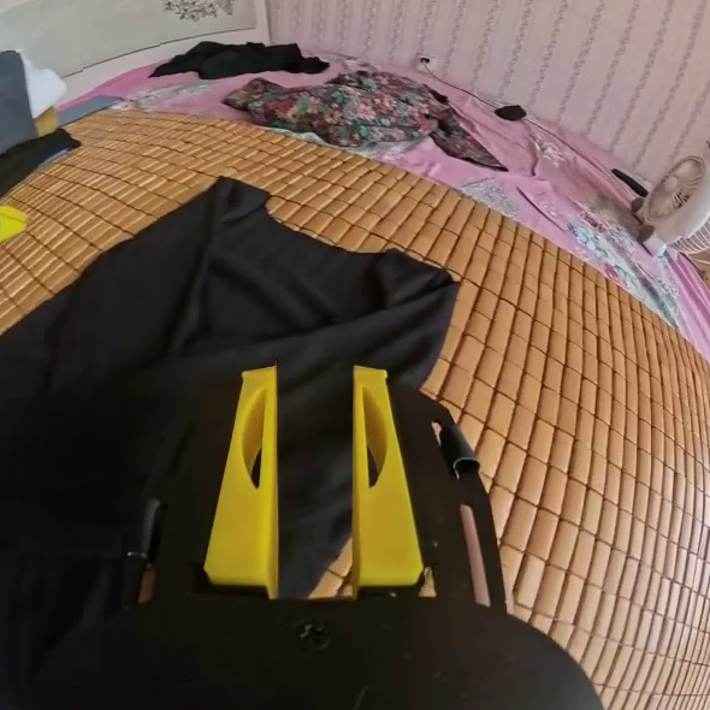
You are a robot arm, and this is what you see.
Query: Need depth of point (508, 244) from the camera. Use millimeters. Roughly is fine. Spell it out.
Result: four hundred forty-eight millimetres
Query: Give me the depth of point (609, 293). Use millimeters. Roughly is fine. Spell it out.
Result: four hundred forty-six millimetres
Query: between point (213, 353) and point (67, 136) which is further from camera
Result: point (67, 136)
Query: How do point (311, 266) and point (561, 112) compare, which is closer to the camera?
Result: point (311, 266)
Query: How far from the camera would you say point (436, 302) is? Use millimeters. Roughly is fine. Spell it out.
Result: three hundred thirty-three millimetres
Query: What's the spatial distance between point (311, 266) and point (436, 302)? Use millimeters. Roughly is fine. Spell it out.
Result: one hundred thirty-eight millimetres
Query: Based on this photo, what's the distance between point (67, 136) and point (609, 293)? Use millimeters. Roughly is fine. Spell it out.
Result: one thousand sixty-nine millimetres
